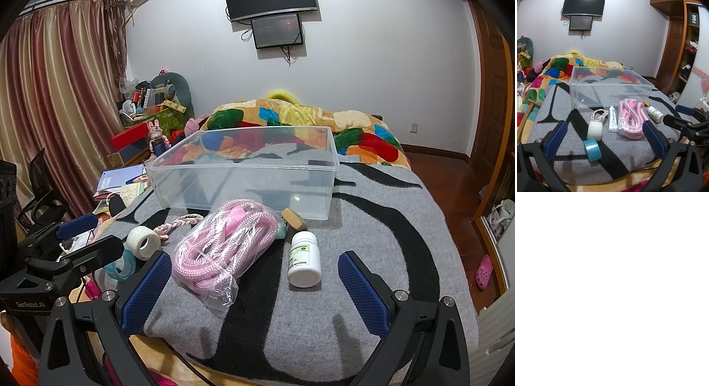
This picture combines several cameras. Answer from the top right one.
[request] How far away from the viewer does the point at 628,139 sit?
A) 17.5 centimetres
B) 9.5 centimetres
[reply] A
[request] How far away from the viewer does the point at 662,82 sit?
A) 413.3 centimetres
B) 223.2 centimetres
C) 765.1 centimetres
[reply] B
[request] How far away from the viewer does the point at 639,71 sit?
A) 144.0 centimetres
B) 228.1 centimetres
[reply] B
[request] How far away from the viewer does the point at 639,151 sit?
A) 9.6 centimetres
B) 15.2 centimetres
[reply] B
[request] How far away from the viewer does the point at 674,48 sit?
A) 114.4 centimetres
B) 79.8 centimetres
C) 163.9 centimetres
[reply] C
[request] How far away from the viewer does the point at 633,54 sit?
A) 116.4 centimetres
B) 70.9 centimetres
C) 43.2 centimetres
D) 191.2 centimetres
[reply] D
